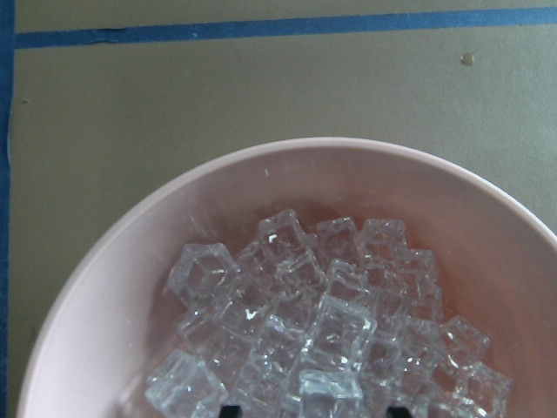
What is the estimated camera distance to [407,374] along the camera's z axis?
18.1cm

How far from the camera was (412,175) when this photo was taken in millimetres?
145

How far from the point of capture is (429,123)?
0.236 metres

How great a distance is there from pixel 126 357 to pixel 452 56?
23.9cm

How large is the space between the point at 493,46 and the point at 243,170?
0.190 m

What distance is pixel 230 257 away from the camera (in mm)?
192

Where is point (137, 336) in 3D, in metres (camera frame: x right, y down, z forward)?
(-0.064, 0.058, 0.182)

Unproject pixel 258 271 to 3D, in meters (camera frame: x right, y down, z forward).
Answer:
(-0.010, 0.030, 0.190)

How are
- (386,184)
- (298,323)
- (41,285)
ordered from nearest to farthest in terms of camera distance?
(386,184)
(298,323)
(41,285)

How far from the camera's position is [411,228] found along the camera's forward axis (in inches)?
7.31

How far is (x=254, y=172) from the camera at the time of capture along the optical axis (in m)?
0.148

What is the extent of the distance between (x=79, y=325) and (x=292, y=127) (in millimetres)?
151

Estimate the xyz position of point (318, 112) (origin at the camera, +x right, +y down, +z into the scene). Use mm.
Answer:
(23, -56, 236)

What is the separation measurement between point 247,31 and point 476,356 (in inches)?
8.39

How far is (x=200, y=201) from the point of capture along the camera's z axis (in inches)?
6.03

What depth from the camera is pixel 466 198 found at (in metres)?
0.143

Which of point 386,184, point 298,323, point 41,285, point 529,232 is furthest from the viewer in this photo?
point 41,285

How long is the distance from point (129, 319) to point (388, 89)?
186mm

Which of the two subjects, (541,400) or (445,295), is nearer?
(541,400)

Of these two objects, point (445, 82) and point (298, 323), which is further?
point (445, 82)

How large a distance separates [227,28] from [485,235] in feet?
0.601

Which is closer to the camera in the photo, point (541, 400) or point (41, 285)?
point (541, 400)

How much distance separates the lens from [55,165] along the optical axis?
23.4cm
